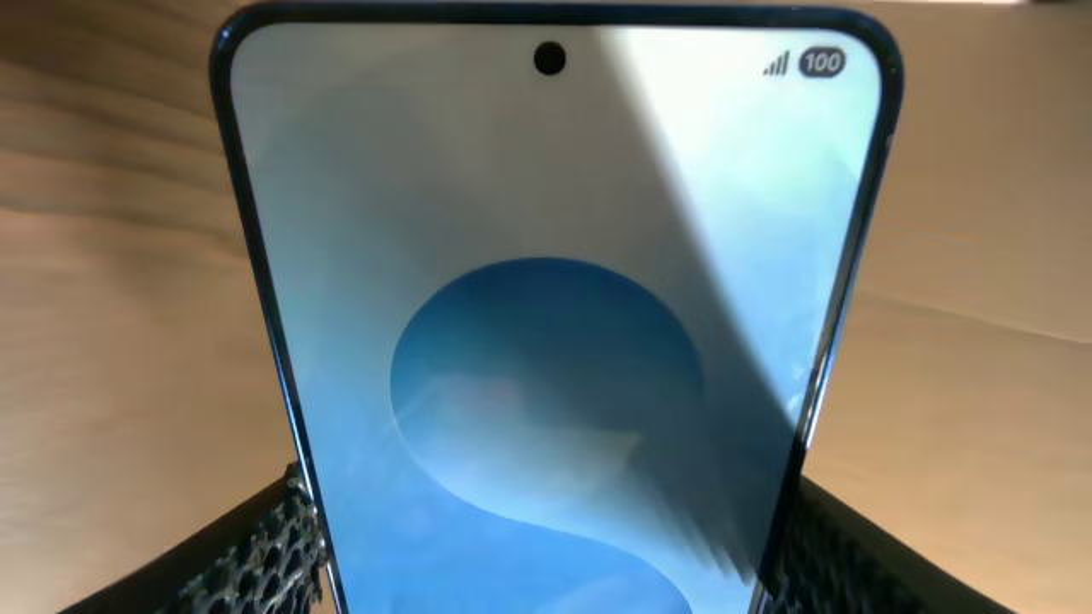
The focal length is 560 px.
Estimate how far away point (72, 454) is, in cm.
17.0
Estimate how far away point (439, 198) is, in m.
0.068
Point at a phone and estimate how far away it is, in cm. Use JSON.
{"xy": [555, 186], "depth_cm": 6.7}
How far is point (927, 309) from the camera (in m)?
0.790
